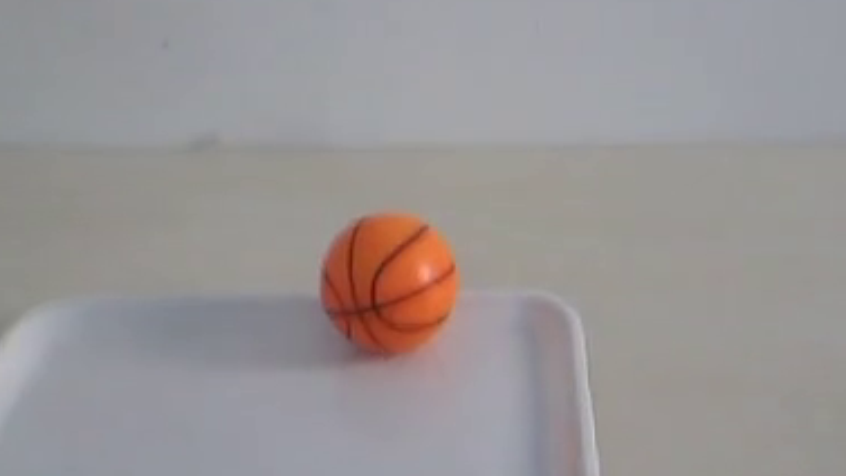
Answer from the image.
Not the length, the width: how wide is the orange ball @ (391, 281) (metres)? I'd say 0.059 metres.
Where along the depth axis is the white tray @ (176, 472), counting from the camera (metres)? Maybe 0.431 metres.
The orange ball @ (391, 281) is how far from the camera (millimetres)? Its depth is about 455 millimetres.
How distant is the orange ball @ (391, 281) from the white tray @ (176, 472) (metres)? Best guess: 0.113 metres.
